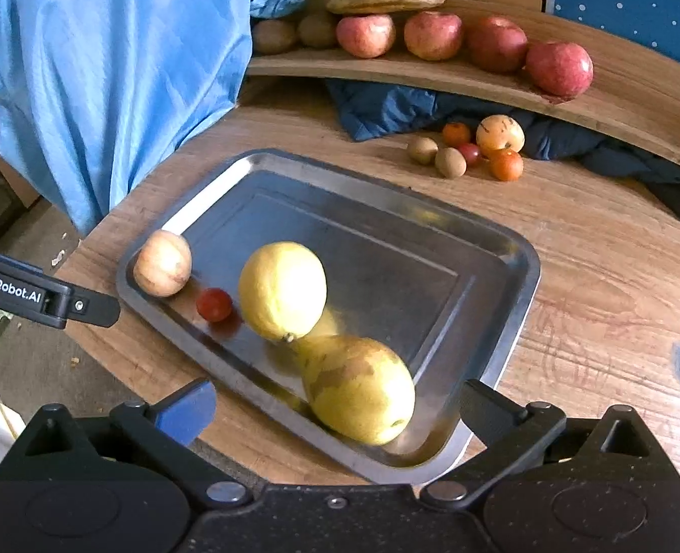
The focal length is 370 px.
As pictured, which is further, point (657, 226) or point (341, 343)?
point (657, 226)

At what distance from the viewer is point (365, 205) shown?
313 mm

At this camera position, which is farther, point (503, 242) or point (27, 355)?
point (27, 355)

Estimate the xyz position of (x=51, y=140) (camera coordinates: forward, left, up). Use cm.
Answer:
(31.9, 33.1, 16.2)

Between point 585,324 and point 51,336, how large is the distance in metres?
1.645

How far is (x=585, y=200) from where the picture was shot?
0.295 metres

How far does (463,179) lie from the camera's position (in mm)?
327

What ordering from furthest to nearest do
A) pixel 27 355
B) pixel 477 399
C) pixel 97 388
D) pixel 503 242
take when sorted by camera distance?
pixel 27 355 → pixel 97 388 → pixel 503 242 → pixel 477 399

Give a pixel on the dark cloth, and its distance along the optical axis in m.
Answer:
(384, 106), 0.363 m

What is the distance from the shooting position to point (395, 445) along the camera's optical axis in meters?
0.191

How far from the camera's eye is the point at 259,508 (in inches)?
1.98

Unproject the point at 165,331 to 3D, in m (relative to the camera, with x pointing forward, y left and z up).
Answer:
(0.241, 0.122, -0.037)

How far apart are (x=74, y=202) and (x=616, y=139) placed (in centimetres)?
62.5

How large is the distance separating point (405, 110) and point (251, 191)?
0.585 ft

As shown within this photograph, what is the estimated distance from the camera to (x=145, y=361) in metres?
0.243

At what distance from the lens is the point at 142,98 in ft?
1.180

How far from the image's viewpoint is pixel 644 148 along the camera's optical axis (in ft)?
0.840

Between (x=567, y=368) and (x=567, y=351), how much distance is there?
1.3 centimetres
